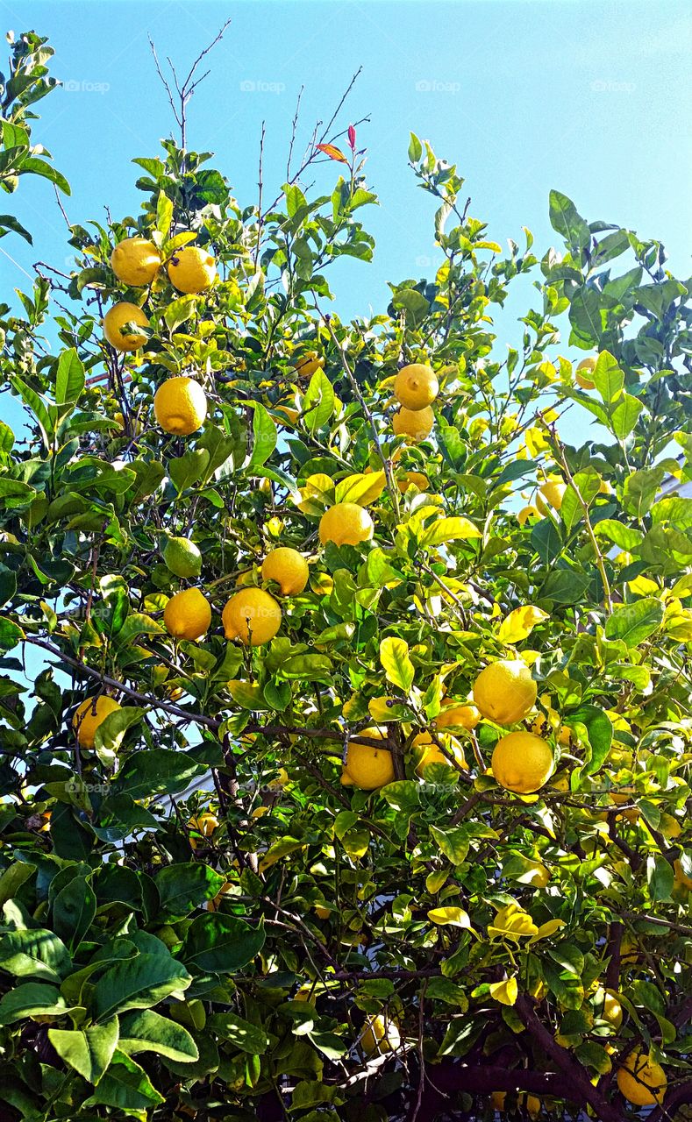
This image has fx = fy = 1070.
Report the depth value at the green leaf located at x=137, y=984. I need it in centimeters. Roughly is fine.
97 centimeters or so.
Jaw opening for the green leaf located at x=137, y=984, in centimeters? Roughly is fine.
I'd say 5 centimeters.
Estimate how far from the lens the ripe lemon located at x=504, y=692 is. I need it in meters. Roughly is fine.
Roughly 1.16 meters.
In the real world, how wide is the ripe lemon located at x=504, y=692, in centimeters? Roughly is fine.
About 7 centimeters, judging by the image.
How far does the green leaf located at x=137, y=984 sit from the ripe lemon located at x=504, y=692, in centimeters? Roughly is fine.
About 47 centimeters apart.
